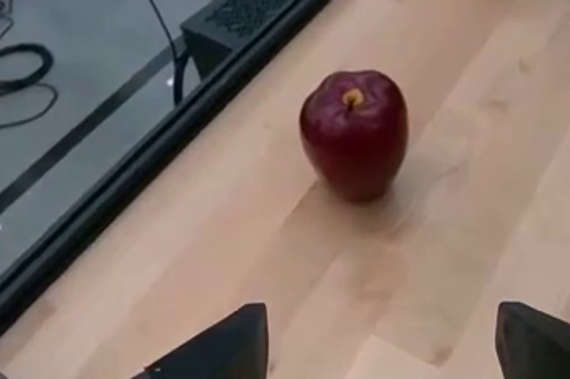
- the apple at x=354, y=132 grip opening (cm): 6.7
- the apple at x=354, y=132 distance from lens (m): 0.314
